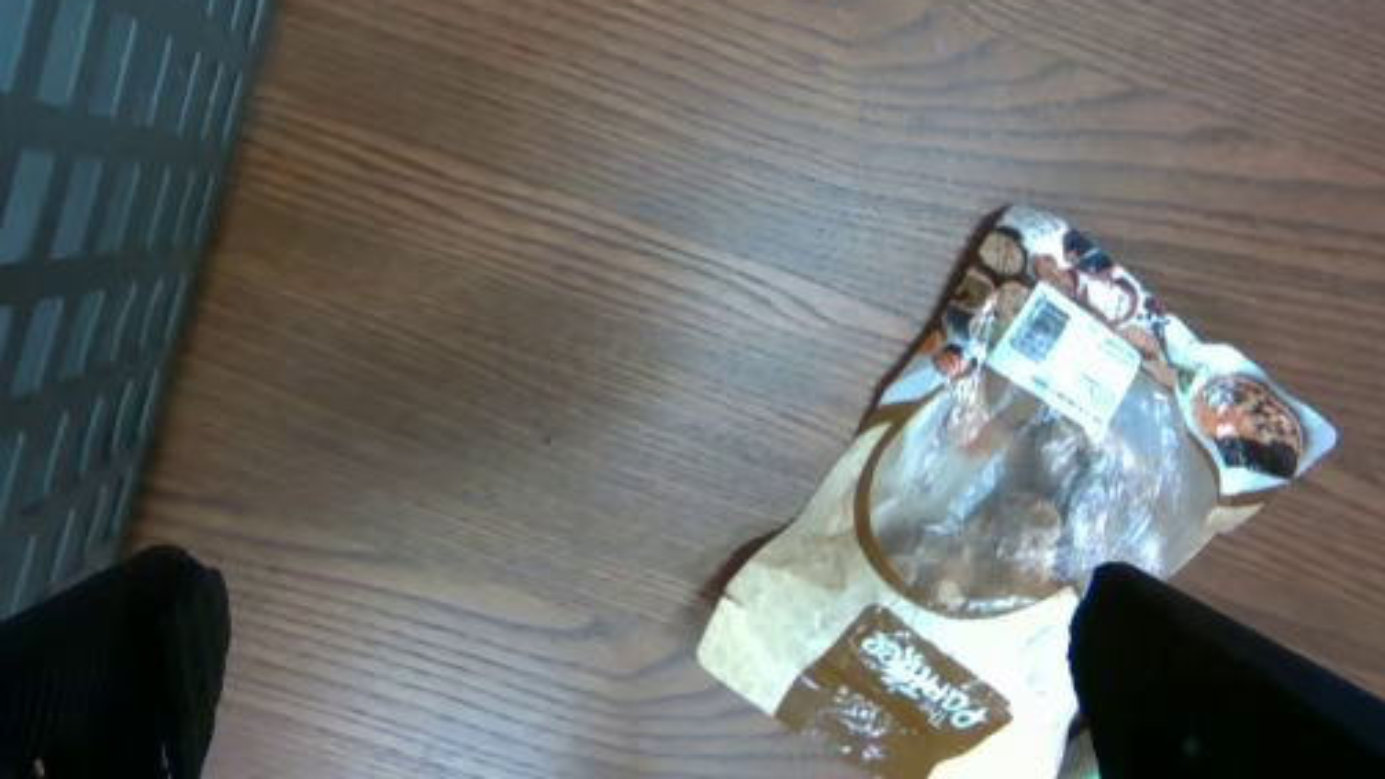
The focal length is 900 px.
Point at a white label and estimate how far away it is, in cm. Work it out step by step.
Pixel: (1064, 356)
Opposite edges: (1014, 322), (1121, 395)
Apparent size = √((1121 - 1014)² + (395 - 322)²) = 130 px
True size ≈ 4.9 cm
Distance from the camera = focal length × true size / apparent size = 900 × 4.9 / 130 = 33.9 cm
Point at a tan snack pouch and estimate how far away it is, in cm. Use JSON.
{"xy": [1075, 439], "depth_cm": 34.4}
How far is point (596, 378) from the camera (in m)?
0.373
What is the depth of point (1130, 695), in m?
0.086
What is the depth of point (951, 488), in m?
0.356
